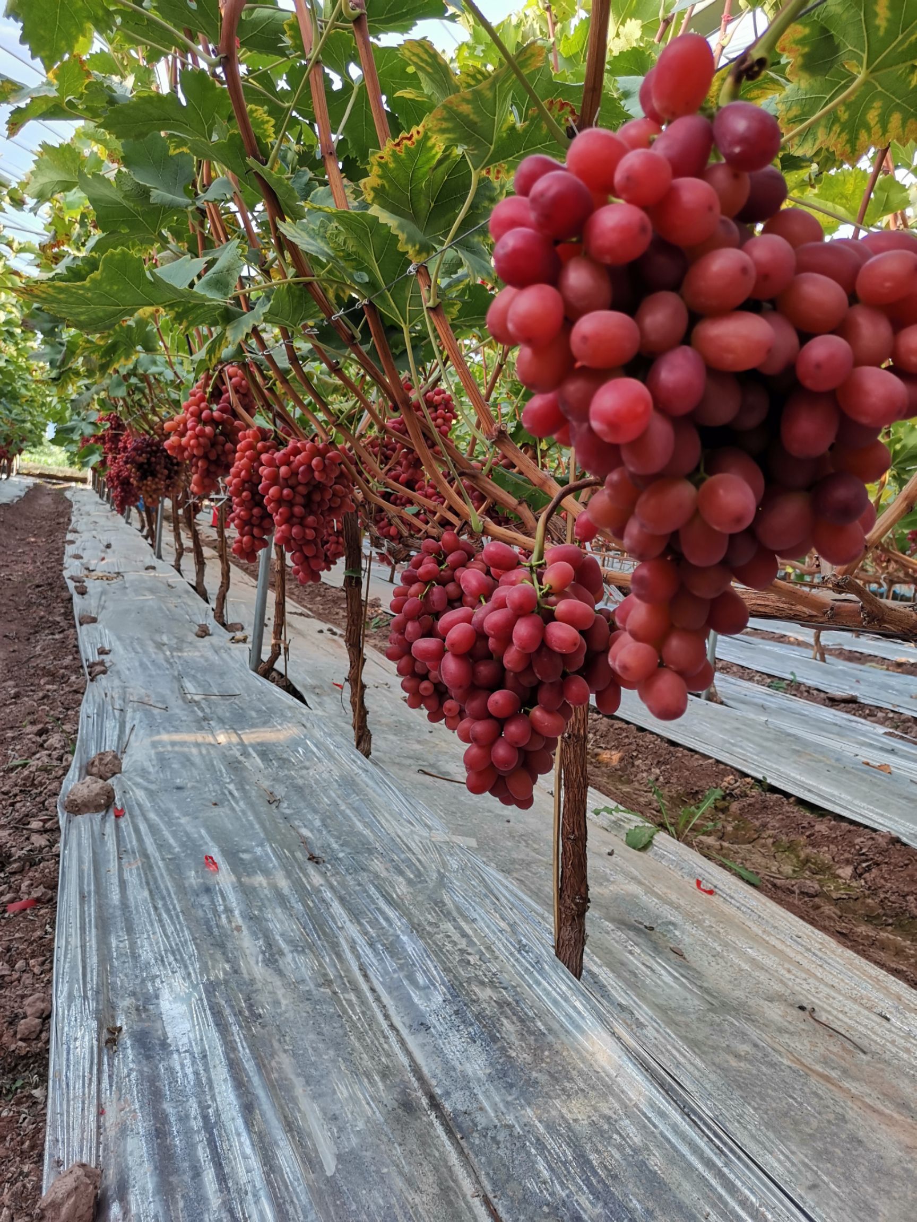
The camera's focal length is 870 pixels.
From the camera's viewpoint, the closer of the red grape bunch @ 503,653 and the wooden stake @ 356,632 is the red grape bunch.
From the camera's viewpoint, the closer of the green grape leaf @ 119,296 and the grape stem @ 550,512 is the grape stem.
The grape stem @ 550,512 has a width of 6 mm.
